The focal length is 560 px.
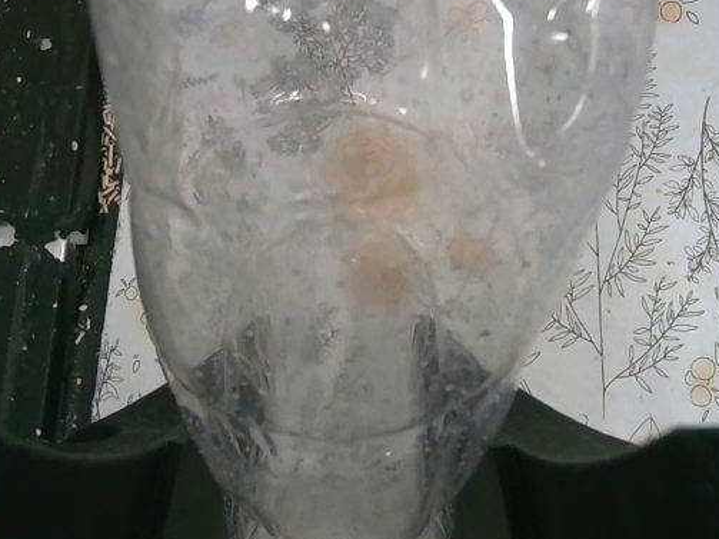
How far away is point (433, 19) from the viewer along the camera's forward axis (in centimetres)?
24.0

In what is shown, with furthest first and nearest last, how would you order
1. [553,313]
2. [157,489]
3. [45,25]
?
[45,25] → [553,313] → [157,489]

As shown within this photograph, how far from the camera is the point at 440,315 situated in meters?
0.23

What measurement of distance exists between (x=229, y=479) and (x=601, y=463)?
76 millimetres

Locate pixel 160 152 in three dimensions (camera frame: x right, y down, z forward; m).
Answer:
(-0.086, -0.051, 0.241)

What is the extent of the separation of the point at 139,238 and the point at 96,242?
30 mm

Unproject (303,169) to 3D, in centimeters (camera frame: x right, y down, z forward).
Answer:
(-2.3, -4.2, 23.5)

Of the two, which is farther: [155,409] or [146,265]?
[146,265]

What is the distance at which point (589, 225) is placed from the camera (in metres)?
0.23

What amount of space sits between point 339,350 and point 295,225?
54 millimetres

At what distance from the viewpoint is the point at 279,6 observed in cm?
24.4

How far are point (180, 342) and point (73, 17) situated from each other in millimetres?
162

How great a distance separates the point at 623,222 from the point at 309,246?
129mm

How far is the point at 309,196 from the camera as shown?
0.23 m

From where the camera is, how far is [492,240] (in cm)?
22.8

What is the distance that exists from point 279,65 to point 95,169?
98mm

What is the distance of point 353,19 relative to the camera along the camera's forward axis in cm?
24.2

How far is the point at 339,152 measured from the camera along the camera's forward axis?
0.770 ft

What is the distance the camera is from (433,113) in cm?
23.4

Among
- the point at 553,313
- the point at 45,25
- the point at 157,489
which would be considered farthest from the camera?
the point at 45,25

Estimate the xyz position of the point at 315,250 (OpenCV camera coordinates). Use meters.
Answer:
(-0.018, -0.008, 0.230)

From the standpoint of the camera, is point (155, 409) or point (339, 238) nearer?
point (155, 409)

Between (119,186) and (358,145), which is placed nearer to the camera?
(358,145)
